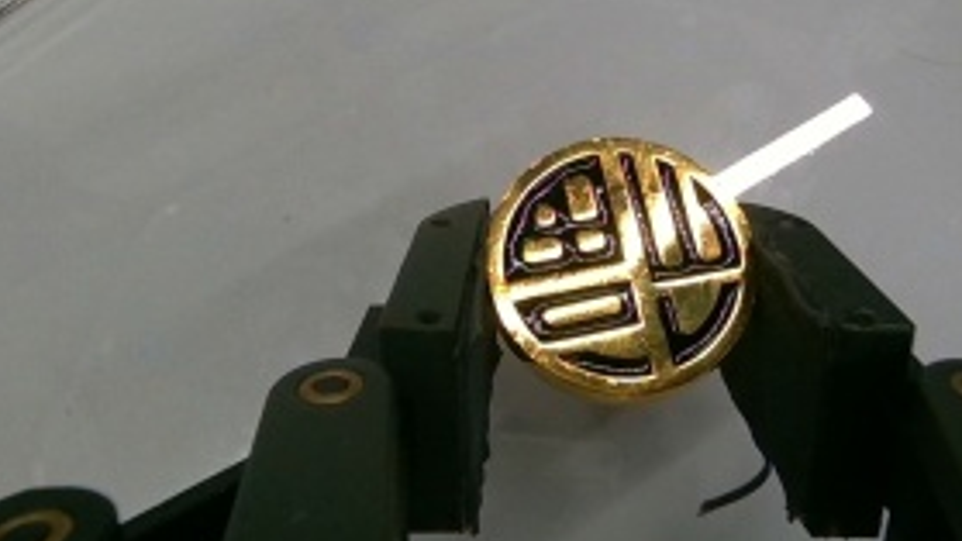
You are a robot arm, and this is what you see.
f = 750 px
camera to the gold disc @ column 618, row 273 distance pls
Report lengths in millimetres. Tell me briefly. The z-distance from the camera to the gold disc @ column 618, row 273 is 80 mm.
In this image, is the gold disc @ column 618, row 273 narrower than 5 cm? Yep
